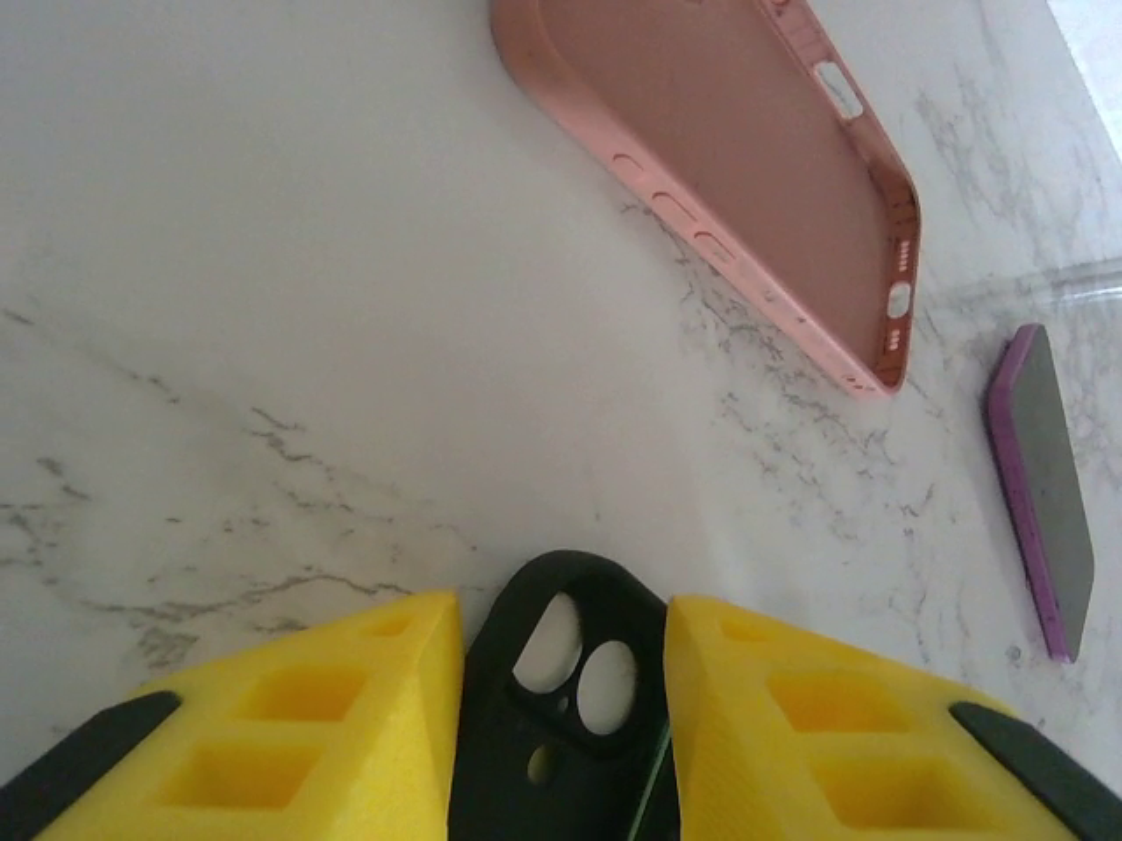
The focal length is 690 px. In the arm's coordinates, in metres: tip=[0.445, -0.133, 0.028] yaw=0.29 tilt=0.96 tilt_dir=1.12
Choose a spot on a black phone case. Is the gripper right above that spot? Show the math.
Black phone case: at (558, 710)
Spot straight below the gripper: (516, 621)
Gap right in the picture ≈ 0.011 m
Gap up in the picture ≈ -0.016 m
Picture right, in the arm's axes = (cos(yaw), sin(yaw)) = (cos(0.29), sin(0.29)) = (0.958, 0.286)
Picture up, in the arm's axes = (-sin(yaw), cos(yaw)) = (-0.286, 0.958)
Move = gap right × picture right + gap up × picture up = 0.011 × (0.958, 0.286) + (-0.016) × (-0.286, 0.958) = (0.015, -0.012) m
Goal = tip + move = (0.445, -0.133) + (0.015, -0.012) = (0.460, -0.145) m
Length of the move = √(0.015² + (-0.012)²) = 0.019 m
Lined up (within 0.02 m)? 0.019 < 0.02, so yes
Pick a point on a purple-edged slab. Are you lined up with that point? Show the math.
Purple-edged slab: at (1043, 500)
Spot straight below the gripper: (516, 621)
Gap right in the picture ≈ 0.276 m
Gap up in the picture ≈ 0.021 m
Picture right, in the arm's axes = (cos(yaw), sin(yaw)) = (cos(0.29), sin(0.29)) = (0.958, 0.286)
Picture up, in the arm's axes = (-sin(yaw), cos(yaw)) = (-0.286, 0.958)
Move = gap right × picture right + gap up × picture up = 0.276 × (0.958, 0.286) + 0.021 × (-0.286, 0.958) = (0.258, 0.099) m
Goal = tip + move = (0.445, -0.133) + (0.258, 0.099) = (0.703, -0.034) m
Length of the move = √(0.258² + 0.099²) = 0.276 m
Lined up (within 0.02 m)? 0.276 ≥ 0.02, so no
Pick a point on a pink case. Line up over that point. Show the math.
Pink case: at (737, 158)
Spot straight below the gripper: (516, 621)
Gap right in the picture ≈ 0.063 m
Gap up in the picture ≈ 0.097 m
Picture right, in the arm's axes = (cos(yaw), sin(yaw)) = (cos(0.29), sin(0.29)) = (0.958, 0.286)
Picture up, in the arm's axes = (-sin(yaw), cos(yaw)) = (-0.286, 0.958)
Move = gap right × picture right + gap up × picture up = 0.063 × (0.958, 0.286) + 0.097 × (-0.286, 0.958) = (0.033, 0.111) m
Goal = tip + move = (0.445, -0.133) + (0.033, 0.111) = (0.478, -0.022) m
Length of the move = √(0.033² + 0.111²) = 0.116 m
Lined up before the move (within 0.02 m)? 0.116 ≥ 0.02, so no
